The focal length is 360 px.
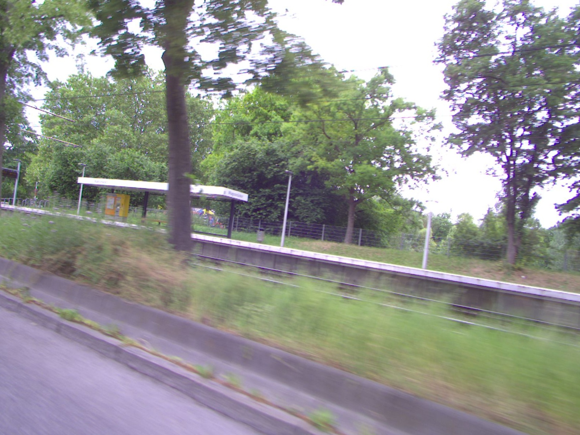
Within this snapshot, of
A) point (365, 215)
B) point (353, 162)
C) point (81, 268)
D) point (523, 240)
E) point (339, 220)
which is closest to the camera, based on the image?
point (81, 268)

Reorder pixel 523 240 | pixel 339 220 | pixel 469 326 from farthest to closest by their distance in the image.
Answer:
pixel 339 220 → pixel 523 240 → pixel 469 326

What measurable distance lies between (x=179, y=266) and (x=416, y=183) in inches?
903

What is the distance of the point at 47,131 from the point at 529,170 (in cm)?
4393

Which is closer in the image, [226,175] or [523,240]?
[523,240]

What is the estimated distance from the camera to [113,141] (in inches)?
1566

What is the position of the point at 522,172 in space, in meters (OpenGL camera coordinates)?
(10.52, 1.95, -16.89)

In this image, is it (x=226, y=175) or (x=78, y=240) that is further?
(x=226, y=175)

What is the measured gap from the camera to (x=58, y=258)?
5.02 m

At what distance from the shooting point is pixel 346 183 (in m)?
22.1

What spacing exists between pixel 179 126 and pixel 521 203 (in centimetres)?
1711

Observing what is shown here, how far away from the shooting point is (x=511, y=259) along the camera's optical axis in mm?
17642

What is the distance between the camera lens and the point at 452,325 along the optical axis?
9566mm

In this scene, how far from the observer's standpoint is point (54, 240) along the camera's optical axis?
16.6 ft

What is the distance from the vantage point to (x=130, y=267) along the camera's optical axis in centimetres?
444

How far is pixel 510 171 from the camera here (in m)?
17.6

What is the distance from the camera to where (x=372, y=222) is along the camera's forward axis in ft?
108

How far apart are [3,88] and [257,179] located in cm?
1642

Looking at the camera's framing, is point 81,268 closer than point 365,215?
Yes

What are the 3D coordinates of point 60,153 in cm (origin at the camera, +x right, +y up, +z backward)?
(-2220, 601, -3367)

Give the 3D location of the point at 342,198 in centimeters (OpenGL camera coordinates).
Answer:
(356, 124, -2487)

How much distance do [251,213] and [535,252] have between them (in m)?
17.5

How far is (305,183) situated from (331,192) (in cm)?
387
